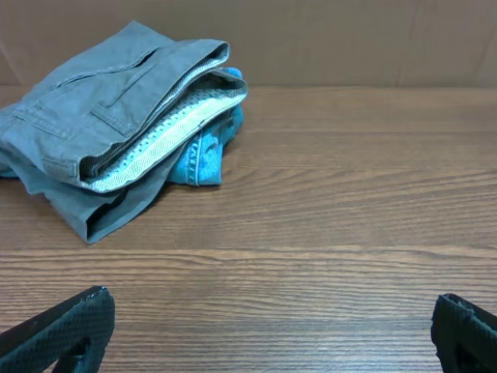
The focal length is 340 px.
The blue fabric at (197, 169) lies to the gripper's left.
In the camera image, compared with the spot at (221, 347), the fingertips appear higher.
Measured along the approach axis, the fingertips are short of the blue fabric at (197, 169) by 0.258 meters.
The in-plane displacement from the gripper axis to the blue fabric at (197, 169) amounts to 0.083 meters left and 0.068 meters down.
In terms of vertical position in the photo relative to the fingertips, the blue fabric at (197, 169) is further up.
